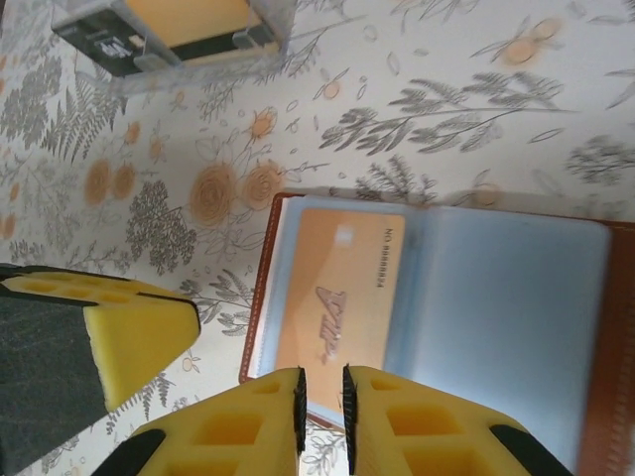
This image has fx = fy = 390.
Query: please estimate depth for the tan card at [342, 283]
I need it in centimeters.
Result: Somewhere near 17.0 cm.
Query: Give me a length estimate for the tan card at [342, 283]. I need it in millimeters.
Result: Roughly 85 mm at its longest.
